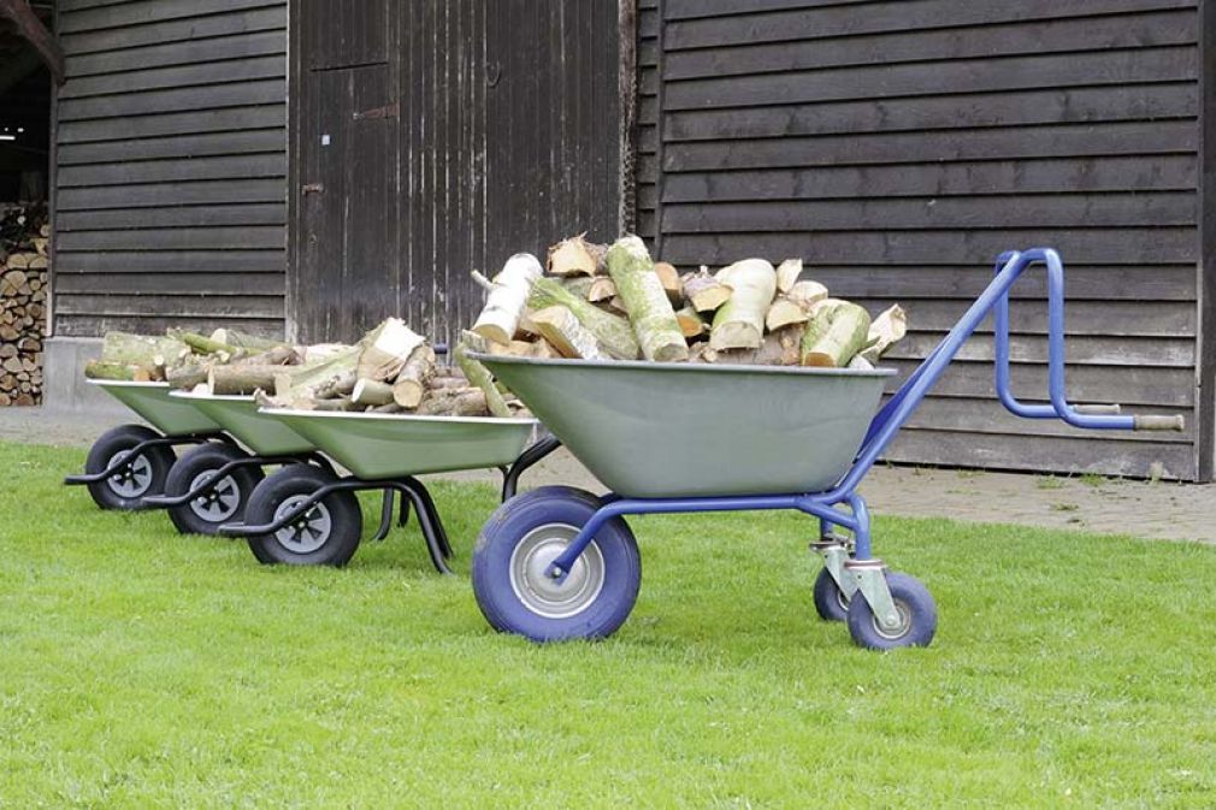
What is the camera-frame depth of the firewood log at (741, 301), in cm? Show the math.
Edges: (749, 258), (738, 350)
Actual size parallel to the image plane: about 23.0 cm
Size in the image = sqrt((749 - 738)^2 + (350 - 258)^2) = 93 px
Focal length: about 1840 px
Depth = focal length * actual size / size in the image = 1840 * 23.0 / 93 = 455.1 cm
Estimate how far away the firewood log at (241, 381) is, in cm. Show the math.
Edges: (210, 370), (283, 369)
Actual size parallel to the image plane: about 24.4 cm
Size in the image = sqrt((283 - 210)^2 + (370 - 369)^2) = 73 px
Depth = focal length * actual size / size in the image = 1840 * 24.4 / 73 = 615.0 cm
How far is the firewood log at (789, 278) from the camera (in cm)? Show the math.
Edges: (787, 259), (787, 293)
Actual size parallel to the image plane: about 8.8 cm
Size in the image = 293 - 259 = 34 px
Depth = focal length * actual size / size in the image = 1840 * 8.8 / 34 = 476.2 cm
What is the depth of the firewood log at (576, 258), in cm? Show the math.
Edges: (547, 255), (605, 255)
Actual size parallel to the image plane: about 15.6 cm
Size in the image = 605 - 547 = 58 px
Depth = focal length * actual size / size in the image = 1840 * 15.6 / 58 = 494.9 cm
